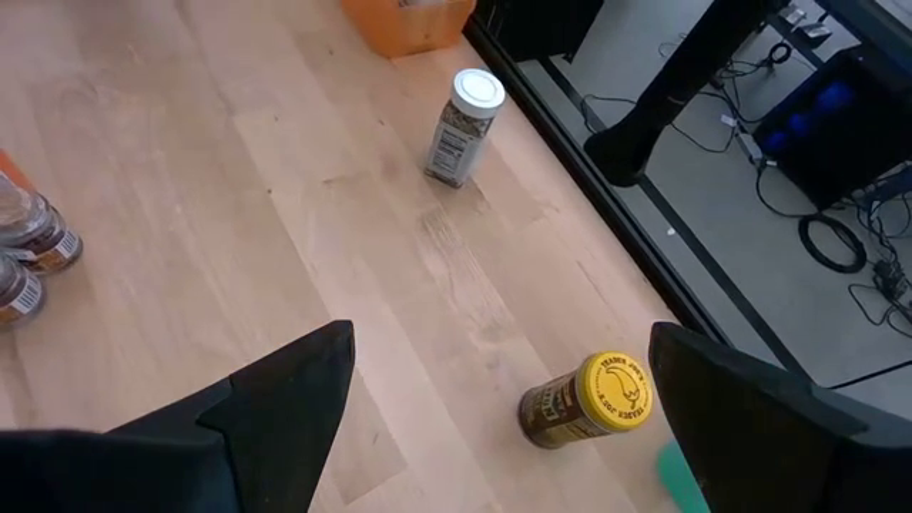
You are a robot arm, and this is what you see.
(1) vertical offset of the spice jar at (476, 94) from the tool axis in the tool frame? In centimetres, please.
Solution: up 4.8 centimetres
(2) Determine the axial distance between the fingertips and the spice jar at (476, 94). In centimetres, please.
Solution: 30.1 centimetres
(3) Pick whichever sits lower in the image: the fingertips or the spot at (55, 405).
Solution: the spot at (55, 405)
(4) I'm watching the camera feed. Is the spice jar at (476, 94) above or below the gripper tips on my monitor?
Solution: above
